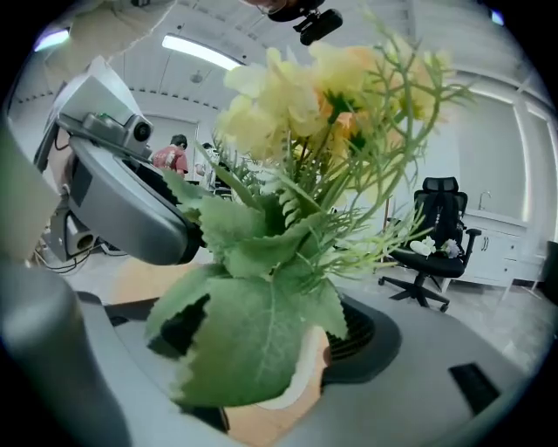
Give the depth of point [381, 214] relative to the camera.
1: 2.6 ft
2: 7.9 ft
3: 4.5 ft
3
I'd like the distance from the camera to point [180, 120].
1: 4.1 ft
2: 6.9 ft
2
Is point [196, 261] nearer the camera than point [187, 113], or is it the reverse?
1: point [187, 113]
2: point [196, 261]
2
Is point [385, 292] set back farther from the camera than point [194, 122]?
1: Yes
2: No
2
